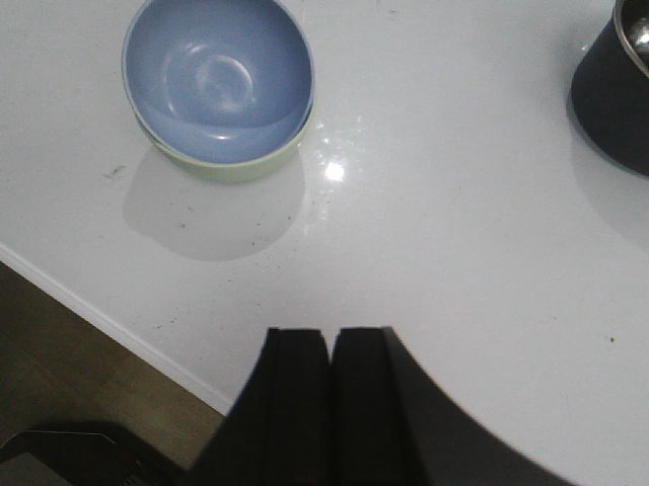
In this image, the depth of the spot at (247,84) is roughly sixteen inches.
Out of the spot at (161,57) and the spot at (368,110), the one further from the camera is the spot at (368,110).
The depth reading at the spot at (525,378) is fourteen inches.
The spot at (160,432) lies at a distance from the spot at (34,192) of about thirty inches.
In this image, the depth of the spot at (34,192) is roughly fifteen inches.
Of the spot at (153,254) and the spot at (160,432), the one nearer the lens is the spot at (153,254).
